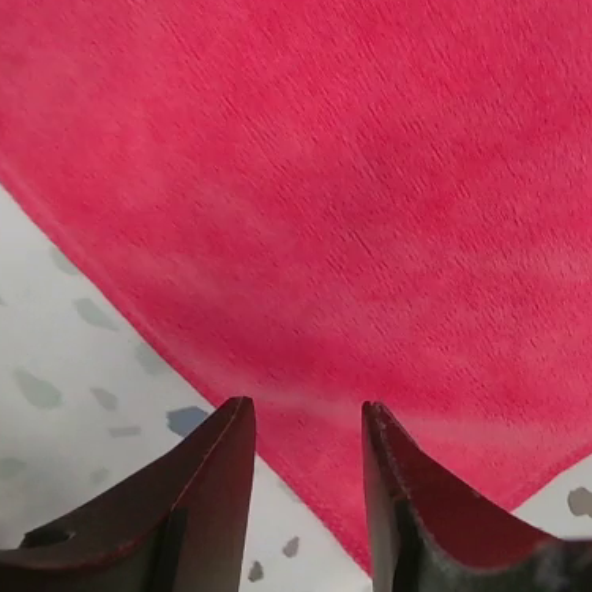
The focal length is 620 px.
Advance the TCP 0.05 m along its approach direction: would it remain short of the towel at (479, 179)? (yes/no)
yes
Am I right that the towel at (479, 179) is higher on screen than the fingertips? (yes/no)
yes
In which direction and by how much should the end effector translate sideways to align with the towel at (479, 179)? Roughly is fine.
5 cm to the right
